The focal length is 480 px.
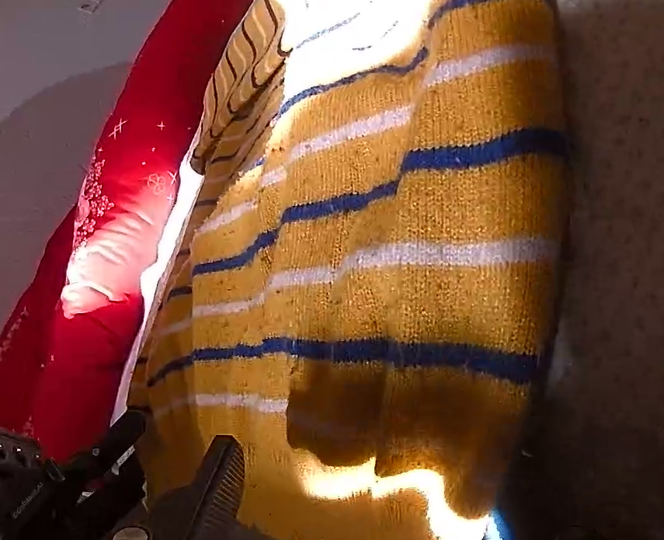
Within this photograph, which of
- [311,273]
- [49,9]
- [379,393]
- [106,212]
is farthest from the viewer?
[49,9]

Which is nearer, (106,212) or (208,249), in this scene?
(208,249)

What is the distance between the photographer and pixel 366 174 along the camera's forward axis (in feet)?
0.406

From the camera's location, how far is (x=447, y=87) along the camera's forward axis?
0.326 ft

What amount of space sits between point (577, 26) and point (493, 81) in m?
0.030

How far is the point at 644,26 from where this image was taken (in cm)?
7.3

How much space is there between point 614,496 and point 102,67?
2.161 metres

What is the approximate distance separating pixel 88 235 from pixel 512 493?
729 mm

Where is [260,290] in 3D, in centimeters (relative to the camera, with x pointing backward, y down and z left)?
(-16.6, 0.7, 2.5)

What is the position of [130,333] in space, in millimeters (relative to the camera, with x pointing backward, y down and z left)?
(-679, 92, 309)

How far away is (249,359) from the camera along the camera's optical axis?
0.548 feet

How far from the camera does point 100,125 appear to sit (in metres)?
1.636

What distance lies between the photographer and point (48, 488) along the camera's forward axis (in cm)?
23.8

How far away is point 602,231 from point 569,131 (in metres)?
0.025

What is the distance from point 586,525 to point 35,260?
1638 mm

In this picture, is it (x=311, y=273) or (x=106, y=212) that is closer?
(x=311, y=273)

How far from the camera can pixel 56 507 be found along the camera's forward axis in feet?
0.848

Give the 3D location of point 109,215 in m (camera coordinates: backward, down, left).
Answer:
(-0.675, -0.090, 0.339)

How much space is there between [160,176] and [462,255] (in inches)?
27.76

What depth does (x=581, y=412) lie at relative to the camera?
7.4 cm

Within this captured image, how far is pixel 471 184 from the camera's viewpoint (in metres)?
0.091

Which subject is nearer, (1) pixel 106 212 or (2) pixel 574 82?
(2) pixel 574 82

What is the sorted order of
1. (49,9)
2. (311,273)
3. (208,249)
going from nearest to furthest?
(311,273), (208,249), (49,9)
